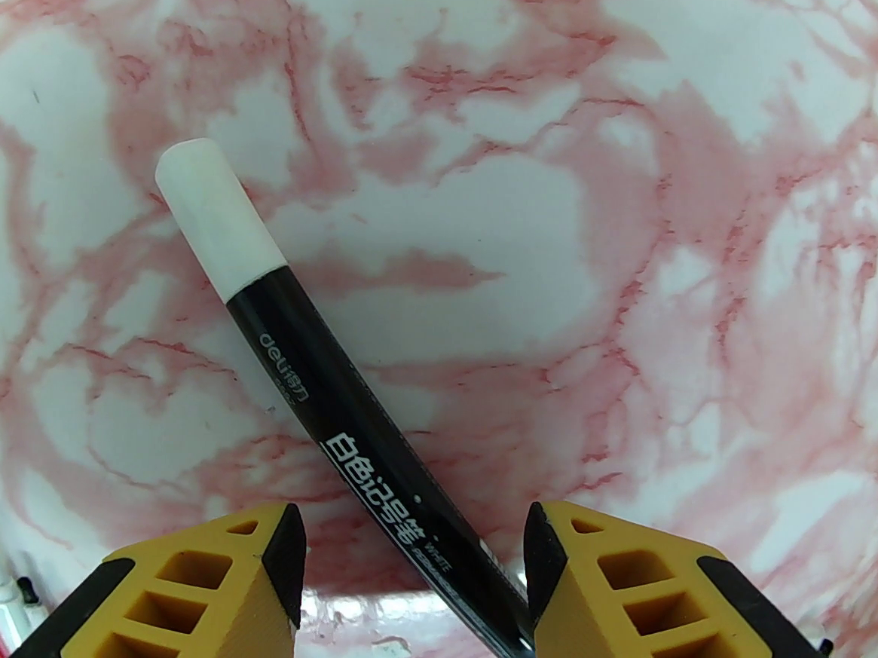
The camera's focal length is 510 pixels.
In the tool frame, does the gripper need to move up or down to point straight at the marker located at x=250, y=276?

up

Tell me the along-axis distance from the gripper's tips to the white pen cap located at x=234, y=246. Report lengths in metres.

about 0.024 metres

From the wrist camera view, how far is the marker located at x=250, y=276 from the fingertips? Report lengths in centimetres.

about 5.2 centimetres

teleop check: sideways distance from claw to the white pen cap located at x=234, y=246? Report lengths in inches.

left: 1.1 inches

